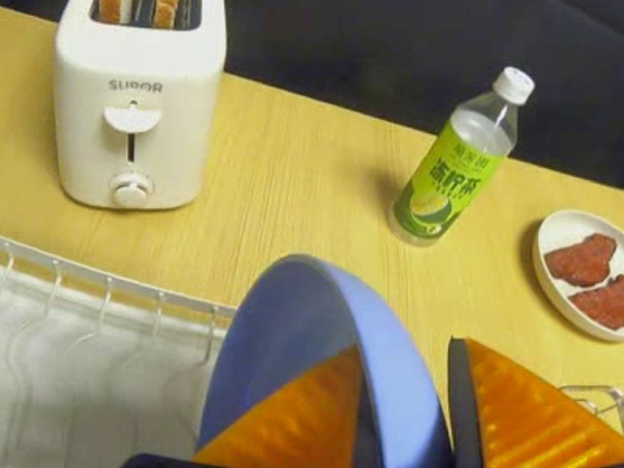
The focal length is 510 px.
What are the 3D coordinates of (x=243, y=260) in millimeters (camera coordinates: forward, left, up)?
(420, 57, -26)

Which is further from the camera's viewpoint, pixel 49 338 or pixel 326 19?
pixel 326 19

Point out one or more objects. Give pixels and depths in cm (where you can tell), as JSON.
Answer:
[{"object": "light blue plate", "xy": [305, 322]}, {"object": "wooden table", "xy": [305, 174], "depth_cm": 50.0}, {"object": "green-labelled bottle", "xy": [456, 165], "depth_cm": 39.7}, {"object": "white toaster", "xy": [137, 81], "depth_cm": 29.5}]

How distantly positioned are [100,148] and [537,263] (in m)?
0.414

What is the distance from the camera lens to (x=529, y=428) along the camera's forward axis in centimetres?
9.6

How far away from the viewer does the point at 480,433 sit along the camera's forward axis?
0.323 feet

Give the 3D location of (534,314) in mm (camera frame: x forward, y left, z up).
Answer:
(462, -211, -98)

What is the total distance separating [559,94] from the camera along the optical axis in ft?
2.202

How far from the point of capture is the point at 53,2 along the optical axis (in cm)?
52.7

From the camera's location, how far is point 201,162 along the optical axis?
393mm

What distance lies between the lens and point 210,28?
0.329m

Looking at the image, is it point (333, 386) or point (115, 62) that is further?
point (115, 62)

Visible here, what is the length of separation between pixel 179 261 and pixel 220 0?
0.238 meters

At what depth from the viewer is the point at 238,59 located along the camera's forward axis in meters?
0.607

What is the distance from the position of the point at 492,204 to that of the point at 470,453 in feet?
1.660

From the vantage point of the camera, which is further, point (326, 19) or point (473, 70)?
point (473, 70)

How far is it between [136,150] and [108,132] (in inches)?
1.00

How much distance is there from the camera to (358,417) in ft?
0.357
